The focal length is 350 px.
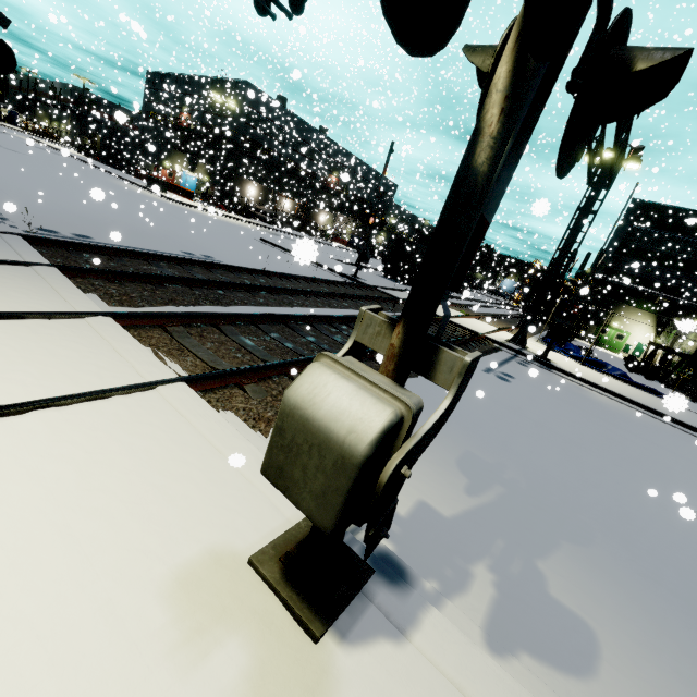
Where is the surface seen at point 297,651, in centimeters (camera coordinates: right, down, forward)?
(-30, 182, 209)

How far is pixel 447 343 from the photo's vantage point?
208 centimetres

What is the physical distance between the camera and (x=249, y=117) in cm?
4466

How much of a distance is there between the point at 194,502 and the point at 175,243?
13.7 meters

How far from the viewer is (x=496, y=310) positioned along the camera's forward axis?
36000 mm

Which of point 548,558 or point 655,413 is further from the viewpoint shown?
point 655,413

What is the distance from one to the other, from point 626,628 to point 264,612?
362cm

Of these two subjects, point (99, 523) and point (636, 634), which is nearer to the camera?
point (99, 523)

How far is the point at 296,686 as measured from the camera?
1.93m

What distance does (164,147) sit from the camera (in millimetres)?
45812

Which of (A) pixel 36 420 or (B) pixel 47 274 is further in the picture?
(B) pixel 47 274

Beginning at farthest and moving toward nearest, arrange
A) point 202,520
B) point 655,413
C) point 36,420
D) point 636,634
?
1. point 655,413
2. point 636,634
3. point 36,420
4. point 202,520

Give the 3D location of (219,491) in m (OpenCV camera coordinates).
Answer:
(-1.11, 1.23, 2.99)

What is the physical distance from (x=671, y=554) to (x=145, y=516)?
6689mm

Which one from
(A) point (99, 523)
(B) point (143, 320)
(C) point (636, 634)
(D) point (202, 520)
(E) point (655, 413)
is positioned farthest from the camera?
(E) point (655, 413)

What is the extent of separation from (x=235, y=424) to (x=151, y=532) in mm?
1809

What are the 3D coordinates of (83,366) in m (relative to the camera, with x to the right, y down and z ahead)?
(-3.03, 0.21, 3.98)

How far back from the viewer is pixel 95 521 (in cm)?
239

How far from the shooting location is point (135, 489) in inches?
107

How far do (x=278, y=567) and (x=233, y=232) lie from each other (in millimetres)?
25526

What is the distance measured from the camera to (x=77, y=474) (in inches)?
106

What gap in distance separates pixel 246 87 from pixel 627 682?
5452cm

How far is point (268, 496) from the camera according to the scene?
10.1ft
